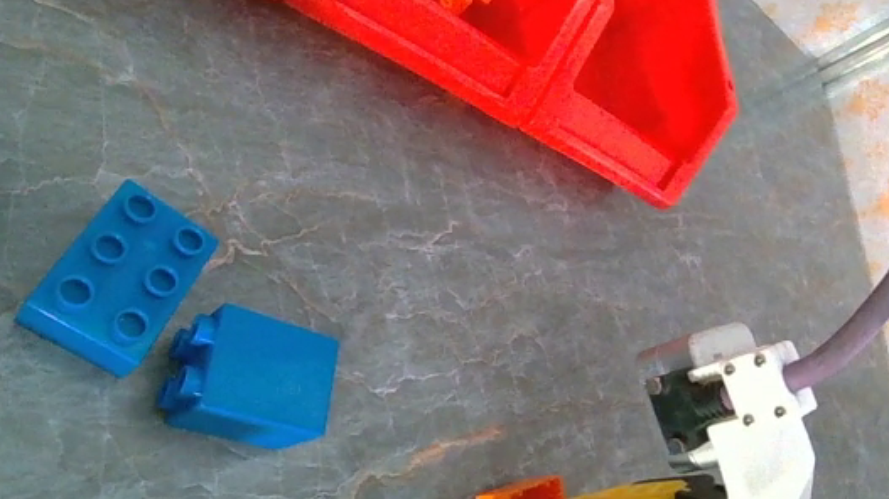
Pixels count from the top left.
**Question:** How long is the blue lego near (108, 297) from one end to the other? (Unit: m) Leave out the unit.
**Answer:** 0.050

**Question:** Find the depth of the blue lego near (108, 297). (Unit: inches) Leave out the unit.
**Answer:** 7.2

